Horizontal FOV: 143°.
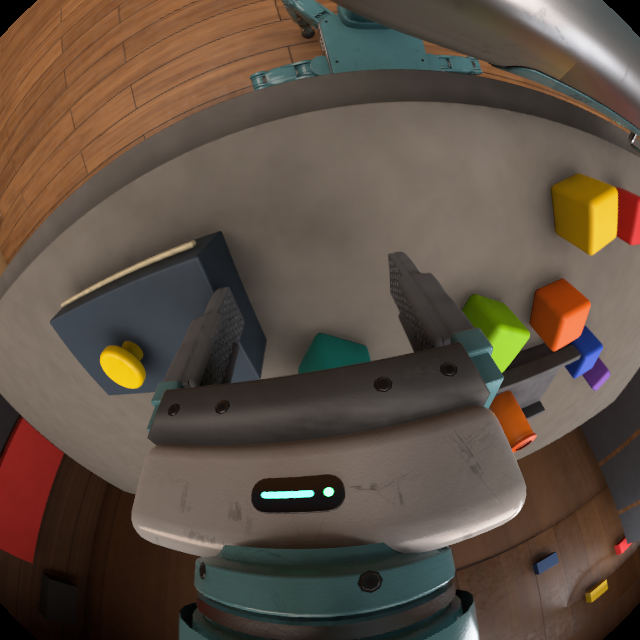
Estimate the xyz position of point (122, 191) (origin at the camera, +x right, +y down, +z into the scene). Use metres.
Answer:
(-0.154, -0.100, 0.142)

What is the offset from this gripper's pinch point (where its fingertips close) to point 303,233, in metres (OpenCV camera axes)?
(-0.007, -0.044, 0.026)

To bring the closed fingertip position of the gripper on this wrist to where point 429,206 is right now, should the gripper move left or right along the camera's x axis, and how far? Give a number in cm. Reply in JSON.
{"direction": "right", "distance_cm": 8.7}

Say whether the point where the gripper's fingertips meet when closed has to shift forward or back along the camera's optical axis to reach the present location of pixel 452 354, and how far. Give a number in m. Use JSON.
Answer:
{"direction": "back", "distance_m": 0.090}

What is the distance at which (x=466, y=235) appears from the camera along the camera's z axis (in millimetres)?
180

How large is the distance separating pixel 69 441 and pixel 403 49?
152.6 centimetres

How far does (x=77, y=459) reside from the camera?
608 mm

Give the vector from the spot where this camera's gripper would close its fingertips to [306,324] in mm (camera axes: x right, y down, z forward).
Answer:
(-7, 23, 76)

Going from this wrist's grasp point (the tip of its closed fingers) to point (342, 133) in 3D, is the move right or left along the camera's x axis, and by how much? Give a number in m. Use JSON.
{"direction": "right", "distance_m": 0.020}

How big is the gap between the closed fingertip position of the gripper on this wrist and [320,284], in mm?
54

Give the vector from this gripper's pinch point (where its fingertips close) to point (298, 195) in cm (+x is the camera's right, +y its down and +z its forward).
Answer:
(-0.9, -6.6, 0.9)

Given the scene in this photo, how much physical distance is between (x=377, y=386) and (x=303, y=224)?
0.472 feet

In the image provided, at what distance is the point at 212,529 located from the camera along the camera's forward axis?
0.04 meters

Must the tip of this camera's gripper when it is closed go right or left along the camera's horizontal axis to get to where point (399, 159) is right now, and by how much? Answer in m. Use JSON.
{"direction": "right", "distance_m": 0.060}

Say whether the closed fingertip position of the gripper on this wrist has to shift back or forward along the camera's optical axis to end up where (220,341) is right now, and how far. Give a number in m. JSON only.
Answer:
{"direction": "back", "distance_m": 0.029}

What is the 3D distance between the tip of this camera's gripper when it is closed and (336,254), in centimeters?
5.2

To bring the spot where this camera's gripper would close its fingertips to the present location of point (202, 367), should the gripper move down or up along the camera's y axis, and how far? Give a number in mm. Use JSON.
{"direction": "down", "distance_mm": 38}

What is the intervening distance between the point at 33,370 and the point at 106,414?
7.82 inches

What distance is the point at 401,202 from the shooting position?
6.52 inches

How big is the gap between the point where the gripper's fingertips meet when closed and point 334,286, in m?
0.06
